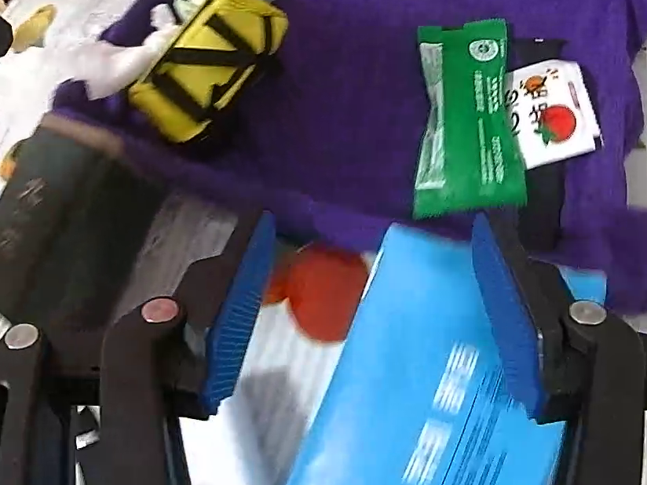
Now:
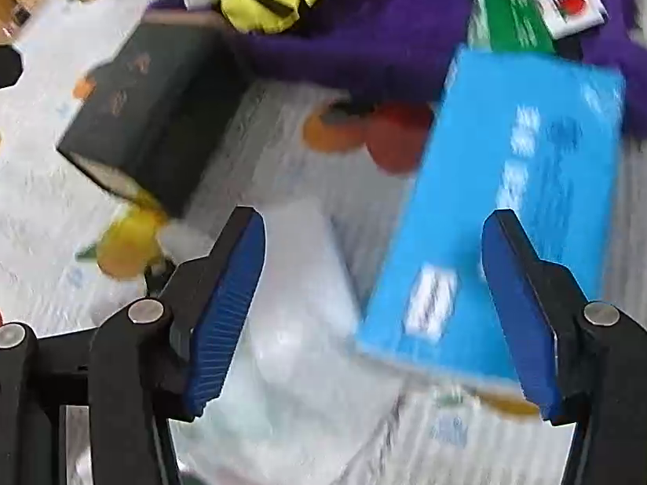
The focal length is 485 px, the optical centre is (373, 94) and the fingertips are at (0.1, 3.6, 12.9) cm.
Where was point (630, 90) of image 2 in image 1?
[616, 267]
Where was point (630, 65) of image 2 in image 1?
[619, 235]
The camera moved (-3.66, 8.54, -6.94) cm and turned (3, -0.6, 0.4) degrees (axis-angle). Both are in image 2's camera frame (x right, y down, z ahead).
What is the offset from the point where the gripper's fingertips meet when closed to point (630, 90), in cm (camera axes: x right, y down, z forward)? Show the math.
In image 1: (616, 267)
Lens distortion: too large to triangulate
Estimated depth ≈ 23.9 cm
Right of the camera ≈ 14.1 cm
Down from the camera ≈ -0.2 cm
From the fingertips = (right, down, depth) - fingertips = (14.1, -0.2, 23.9) - (0.1, 3.6, 12.9) = (14.0, -3.8, 11.0) cm
Between the fingers? no
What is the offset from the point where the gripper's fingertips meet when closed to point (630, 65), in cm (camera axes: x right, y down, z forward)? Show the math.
In image 1: (619, 235)
Lens distortion: too large to triangulate
Estimated depth ≈ 24.1 cm
Right of the camera ≈ 14.2 cm
Down from the camera ≈ -1.6 cm
From the fingertips = (right, down, depth) - fingertips = (14.2, -1.6, 24.1) - (0.1, 3.6, 12.9) = (14.1, -5.2, 11.2) cm
Between the fingers? no
